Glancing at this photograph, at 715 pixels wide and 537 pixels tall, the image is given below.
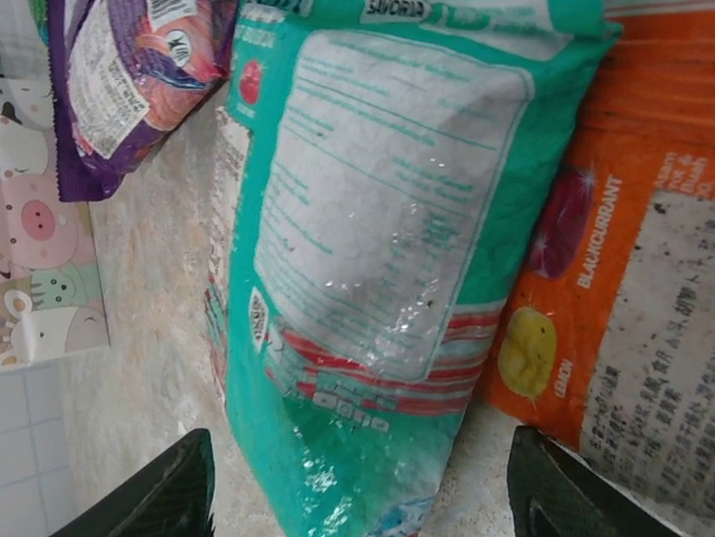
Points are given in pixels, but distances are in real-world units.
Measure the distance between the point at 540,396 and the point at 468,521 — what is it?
0.05 meters

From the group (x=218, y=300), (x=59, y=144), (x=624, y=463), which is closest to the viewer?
(x=624, y=463)

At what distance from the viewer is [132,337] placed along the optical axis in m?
0.32

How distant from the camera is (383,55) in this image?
0.08 metres

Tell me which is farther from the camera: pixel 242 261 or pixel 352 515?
pixel 242 261

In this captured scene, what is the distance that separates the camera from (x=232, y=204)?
13.6 centimetres

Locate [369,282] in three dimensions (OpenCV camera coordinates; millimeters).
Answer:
(2, 3, 87)

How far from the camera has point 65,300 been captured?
0.35 metres

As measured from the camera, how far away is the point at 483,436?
4.58 inches

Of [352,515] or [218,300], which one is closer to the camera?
[352,515]

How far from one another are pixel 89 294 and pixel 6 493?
1.347 ft

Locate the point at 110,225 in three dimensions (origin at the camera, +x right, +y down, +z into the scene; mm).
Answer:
(-172, -30, 337)

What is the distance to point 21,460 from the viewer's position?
23.80 inches

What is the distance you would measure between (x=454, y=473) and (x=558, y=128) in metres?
0.09

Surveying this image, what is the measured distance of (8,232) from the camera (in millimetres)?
334

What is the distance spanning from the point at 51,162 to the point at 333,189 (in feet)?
1.16

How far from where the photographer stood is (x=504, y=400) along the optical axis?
95 millimetres
